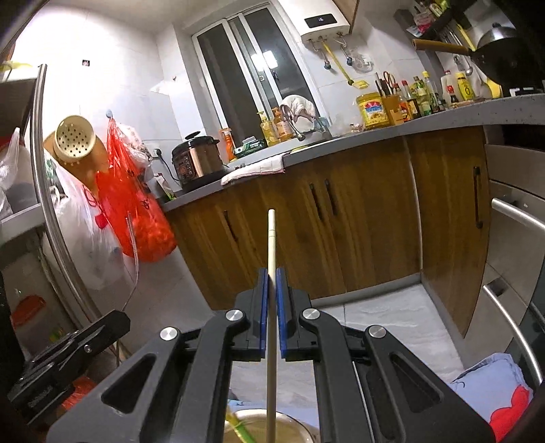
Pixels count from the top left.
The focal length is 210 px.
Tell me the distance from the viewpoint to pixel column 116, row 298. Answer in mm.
Looks like 623 mm.
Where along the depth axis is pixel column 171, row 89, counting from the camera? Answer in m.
Approximately 1.200 m.
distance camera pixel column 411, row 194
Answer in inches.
Maybe 29.0 in.
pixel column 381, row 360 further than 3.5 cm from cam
yes
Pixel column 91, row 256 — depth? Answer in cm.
It's about 45.0 cm away.
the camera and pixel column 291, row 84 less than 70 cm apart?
no
